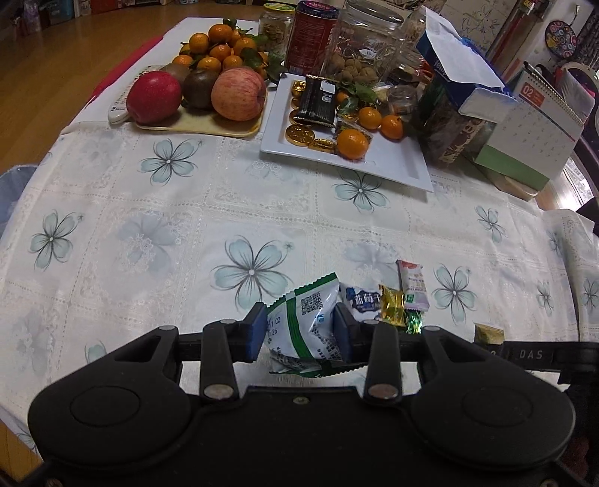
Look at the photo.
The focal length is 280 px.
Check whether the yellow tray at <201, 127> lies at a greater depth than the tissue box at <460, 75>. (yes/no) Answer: Yes
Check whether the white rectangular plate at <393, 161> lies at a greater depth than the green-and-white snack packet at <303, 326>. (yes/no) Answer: Yes
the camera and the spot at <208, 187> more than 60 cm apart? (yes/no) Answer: No
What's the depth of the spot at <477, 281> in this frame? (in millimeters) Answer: 342 mm
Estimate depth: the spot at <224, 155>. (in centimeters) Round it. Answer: 34 cm
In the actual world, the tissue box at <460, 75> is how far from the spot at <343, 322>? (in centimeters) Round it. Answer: 36 cm
